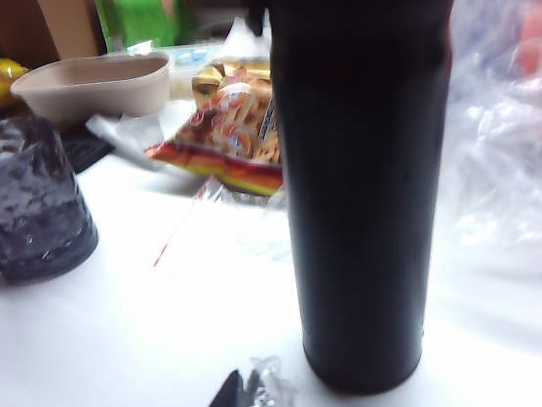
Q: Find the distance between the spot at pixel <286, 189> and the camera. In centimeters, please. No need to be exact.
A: The spot at pixel <286, 189> sits about 19 cm away.
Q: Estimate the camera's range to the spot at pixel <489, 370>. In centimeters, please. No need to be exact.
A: The depth is 23 cm.
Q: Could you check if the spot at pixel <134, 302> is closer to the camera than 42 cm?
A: Yes
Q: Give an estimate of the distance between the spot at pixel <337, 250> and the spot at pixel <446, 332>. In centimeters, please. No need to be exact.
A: About 12 cm.
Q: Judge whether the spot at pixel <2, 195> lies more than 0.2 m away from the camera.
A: Yes
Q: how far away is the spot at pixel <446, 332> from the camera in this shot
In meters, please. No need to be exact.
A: 0.25 m from the camera.
